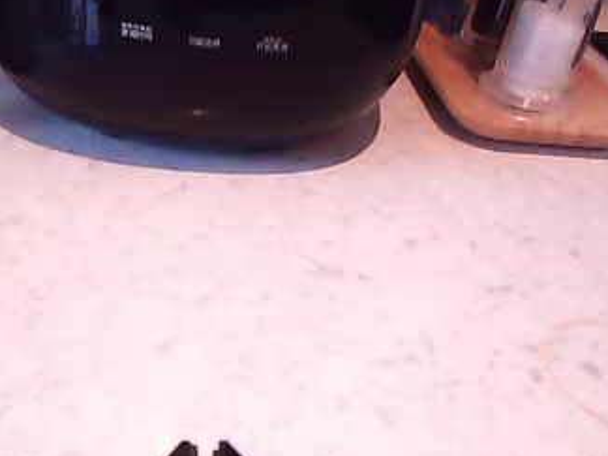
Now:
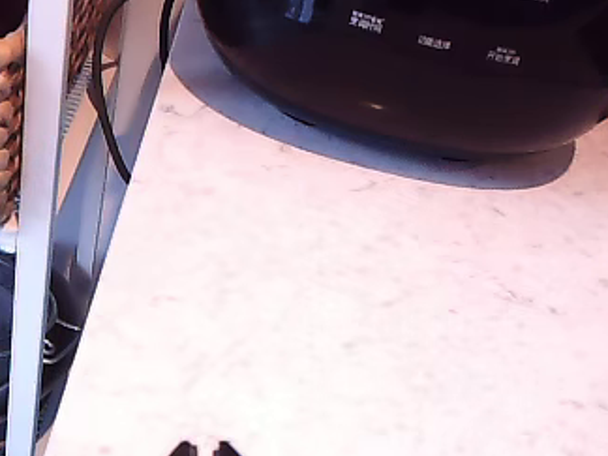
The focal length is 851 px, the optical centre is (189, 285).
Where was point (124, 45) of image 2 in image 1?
out of view
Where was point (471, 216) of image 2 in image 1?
[282, 200]
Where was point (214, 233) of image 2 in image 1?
[24, 260]
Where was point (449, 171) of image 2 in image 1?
[260, 160]
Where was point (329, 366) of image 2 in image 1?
[143, 371]
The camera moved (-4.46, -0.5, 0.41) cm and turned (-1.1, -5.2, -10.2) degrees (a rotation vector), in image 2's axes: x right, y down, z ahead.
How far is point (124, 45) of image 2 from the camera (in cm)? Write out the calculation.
Same point in image 1: out of view, so can't triangulate
Depth by eye ≈ 67.4 cm
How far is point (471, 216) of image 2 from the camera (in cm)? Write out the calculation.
Same point in image 1: (282, 200)
Lens distortion: small
With the camera's turn undone = (282, 200) rotated by (1.1, 5.2, 10.2) degrees = (376, 207)
Shift in x = 376 − 471 = -95 px
Pixels from centre = 376 − 189 = 187 px
Depth = (focal length × move right − pixels from centre × move ahead) / shift = (851 × (-4.46) − 187 × 0.41) / (-95) = (-3795.46 − 76.67) / (-95) = -3872.13 / (-95) = 40.8 cm
